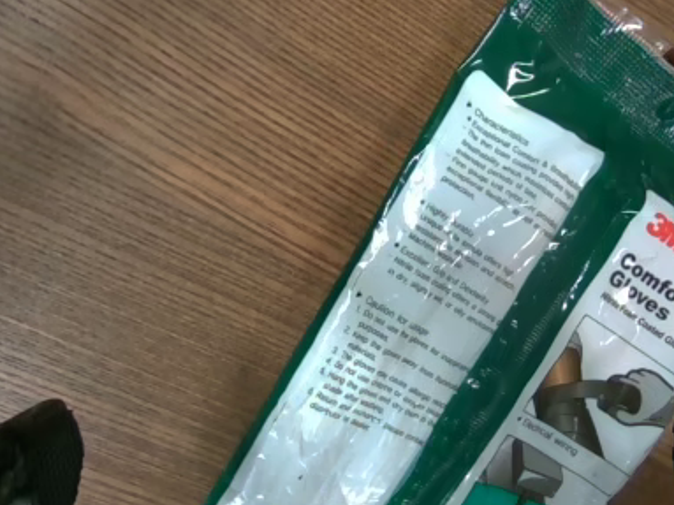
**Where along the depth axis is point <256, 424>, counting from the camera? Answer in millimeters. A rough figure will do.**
179 millimetres or so.

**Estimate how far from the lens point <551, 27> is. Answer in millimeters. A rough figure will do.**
It's about 175 millimetres away.

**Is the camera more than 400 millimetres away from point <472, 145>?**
No

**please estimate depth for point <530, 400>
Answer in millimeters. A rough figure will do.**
Roughly 187 millimetres from the viewpoint.

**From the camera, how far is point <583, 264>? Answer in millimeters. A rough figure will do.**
Estimated at 182 millimetres.

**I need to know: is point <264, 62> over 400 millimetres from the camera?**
No

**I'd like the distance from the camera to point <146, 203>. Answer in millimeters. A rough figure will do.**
It's 176 millimetres away.

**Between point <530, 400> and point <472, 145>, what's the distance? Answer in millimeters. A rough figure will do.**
That's roughly 86 millimetres.

